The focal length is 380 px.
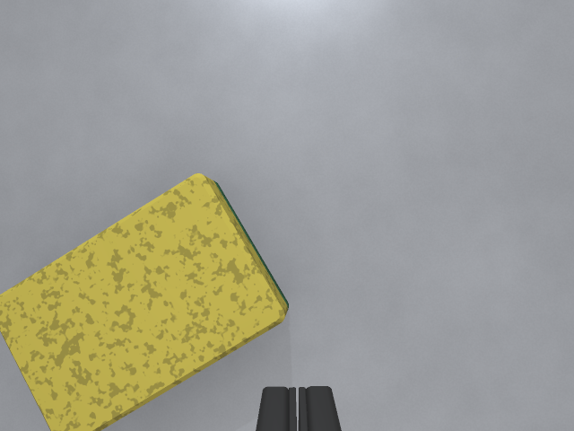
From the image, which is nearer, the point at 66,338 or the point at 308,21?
the point at 66,338

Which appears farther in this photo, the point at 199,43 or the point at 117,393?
the point at 199,43

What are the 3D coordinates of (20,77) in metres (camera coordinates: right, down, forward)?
(-0.135, -0.069, 0.192)

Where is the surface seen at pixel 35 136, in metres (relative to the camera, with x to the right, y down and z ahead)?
(-0.125, -0.040, 0.190)

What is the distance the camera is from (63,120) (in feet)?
0.620

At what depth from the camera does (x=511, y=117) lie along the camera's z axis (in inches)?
6.78

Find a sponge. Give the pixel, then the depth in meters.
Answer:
(139,308), 0.155 meters

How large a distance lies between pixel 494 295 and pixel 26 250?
0.221 metres

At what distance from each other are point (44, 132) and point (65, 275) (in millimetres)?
78

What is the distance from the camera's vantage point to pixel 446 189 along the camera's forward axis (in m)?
0.173

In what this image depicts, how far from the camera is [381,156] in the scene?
0.577 ft

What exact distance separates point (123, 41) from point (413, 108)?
145mm

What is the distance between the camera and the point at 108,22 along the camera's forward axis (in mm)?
190

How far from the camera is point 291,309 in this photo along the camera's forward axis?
17.5 centimetres

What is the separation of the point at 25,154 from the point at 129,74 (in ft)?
0.216

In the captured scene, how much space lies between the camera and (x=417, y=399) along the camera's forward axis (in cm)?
16.9

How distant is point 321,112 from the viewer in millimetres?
179
